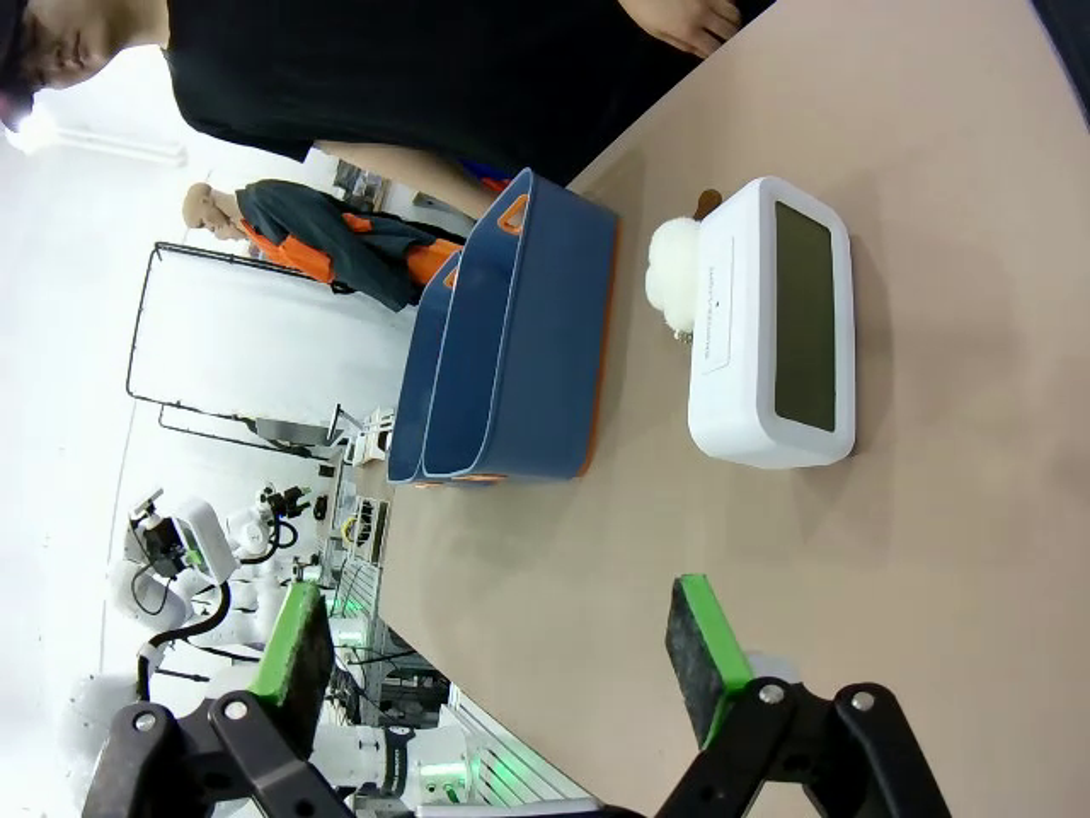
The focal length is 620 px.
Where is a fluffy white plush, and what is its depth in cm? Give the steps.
Position in the image: (671, 256)
Endpoints: (670, 326), (673, 220)
Size in the image = sqrt((673 - 670)^2 + (326 - 220)^2) = 106 px
Real size: about 7.1 cm
Depth = focal length * real size / size in the image = 620 * 7.1 / 106 = 41.5 cm
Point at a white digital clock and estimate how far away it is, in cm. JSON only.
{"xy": [774, 331], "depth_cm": 25.3}
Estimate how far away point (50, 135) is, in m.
3.19
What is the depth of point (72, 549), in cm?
300.4
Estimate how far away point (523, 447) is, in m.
0.48
